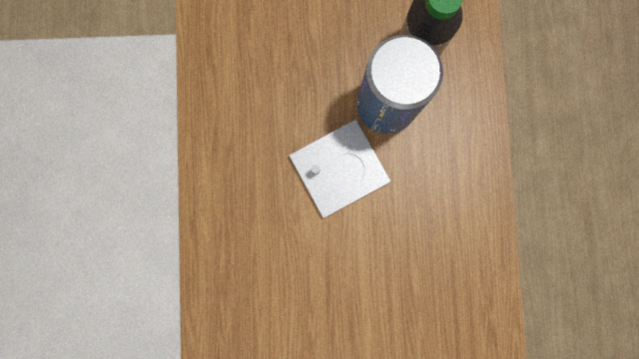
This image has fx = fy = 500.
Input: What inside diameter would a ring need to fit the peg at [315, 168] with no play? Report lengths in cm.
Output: 0.9
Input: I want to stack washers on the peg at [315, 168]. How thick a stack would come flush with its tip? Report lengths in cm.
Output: 2.1
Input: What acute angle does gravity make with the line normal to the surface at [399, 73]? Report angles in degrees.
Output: 0
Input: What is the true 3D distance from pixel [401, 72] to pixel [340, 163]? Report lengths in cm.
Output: 14.1
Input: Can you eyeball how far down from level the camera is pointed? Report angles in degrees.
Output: 85
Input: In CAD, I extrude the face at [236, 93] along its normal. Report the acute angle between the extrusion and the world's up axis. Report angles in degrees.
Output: 0
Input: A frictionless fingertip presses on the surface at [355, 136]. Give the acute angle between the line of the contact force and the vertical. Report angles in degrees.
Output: 0
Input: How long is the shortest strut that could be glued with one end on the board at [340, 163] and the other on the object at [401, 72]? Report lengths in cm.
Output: 0.6
